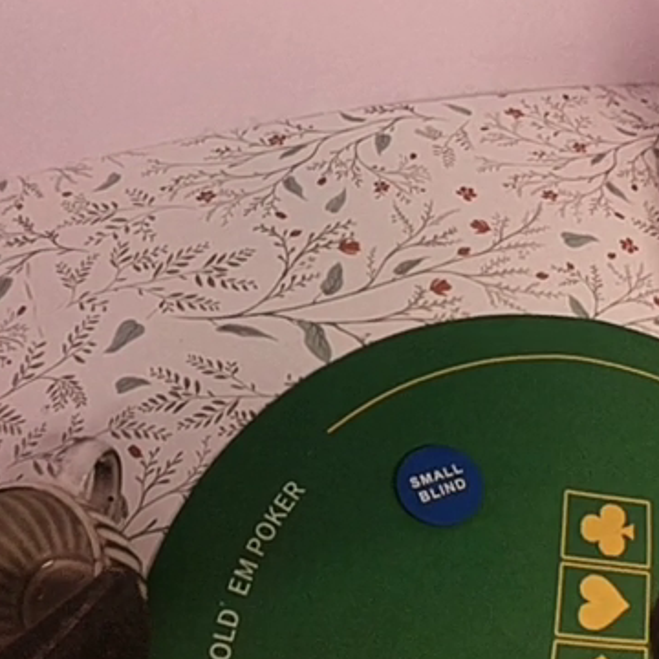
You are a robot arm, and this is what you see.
Determine whether the gripper lies to the right or left of the blue disc located at <438, 478> in image coordinates.
left
Is the cup located at <28, 544> more than 10 cm distant from the gripper fingertips along a straight line?
yes
do the fingertips overshoot the blue disc located at <438, 478> when the gripper goes 30 cm forward?
yes
